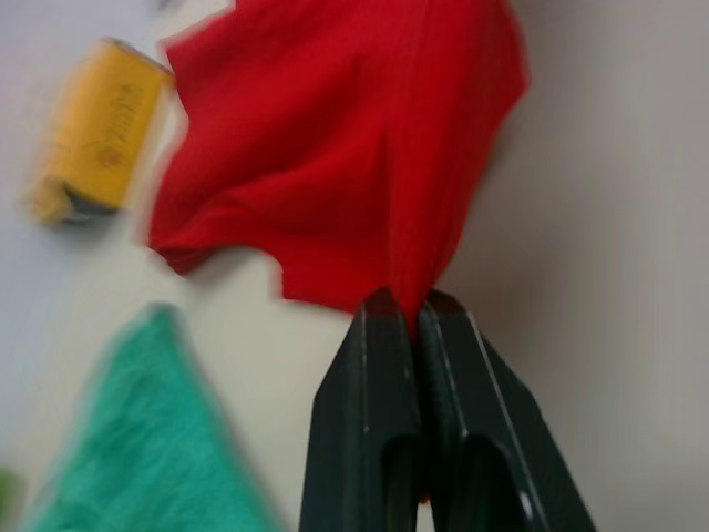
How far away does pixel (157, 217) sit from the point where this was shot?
Around 280 mm.
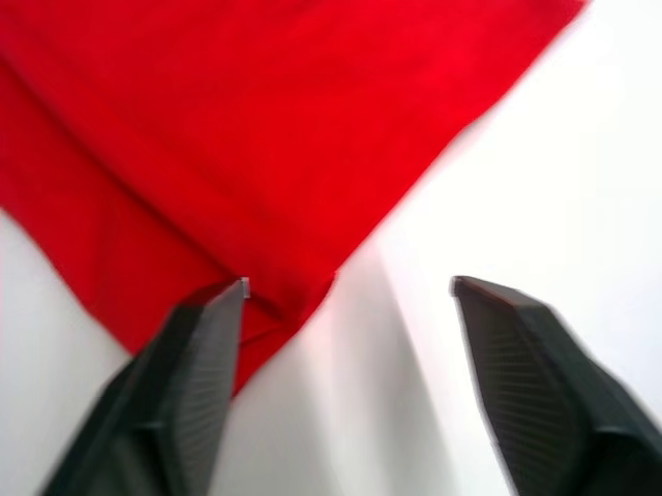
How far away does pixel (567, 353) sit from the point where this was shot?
Around 64 mm.
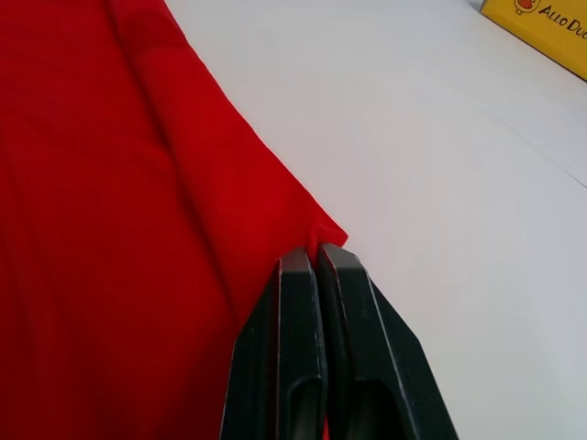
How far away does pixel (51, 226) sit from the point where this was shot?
Around 113 mm.
